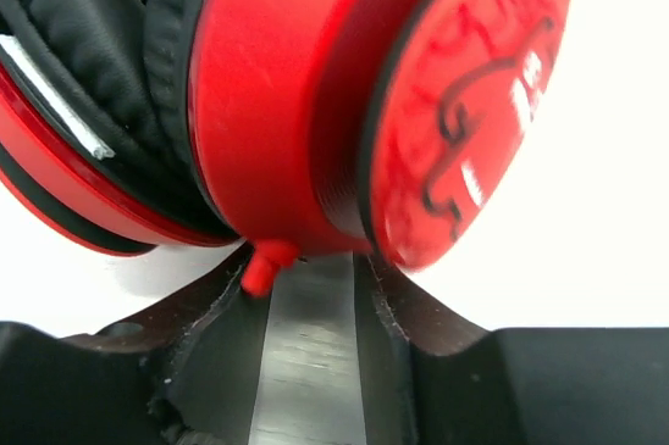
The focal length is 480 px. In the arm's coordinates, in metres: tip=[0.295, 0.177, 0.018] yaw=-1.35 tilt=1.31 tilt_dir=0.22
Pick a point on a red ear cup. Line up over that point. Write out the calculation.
Red ear cup: pixel (308, 76)
Spot straight below the gripper: (312, 245)
Gap right in the picture ≈ 0.002 m
Gap up in the picture ≈ 0.000 m
Picture right, in the arm's axes = (cos(yaw), sin(yaw)) = (cos(-1.35), sin(-1.35)) = (0.219, -0.976)
Picture up, in the arm's axes = (-sin(yaw), cos(yaw)) = (0.976, 0.219)
Move = gap right × picture right + gap up × picture up = 0.002 × (0.219, -0.976) + 0.000 × (0.976, 0.219) = (0.000, -0.002) m
Goal = tip + move = (0.295, 0.177) + (0.000, -0.002) = (0.295, 0.175) m
Distance to move = √(0.000² + (-0.002)²) = 0.002 m
Lined up to begin with (within 0.02 m)? 0.002 < 0.02, so yes
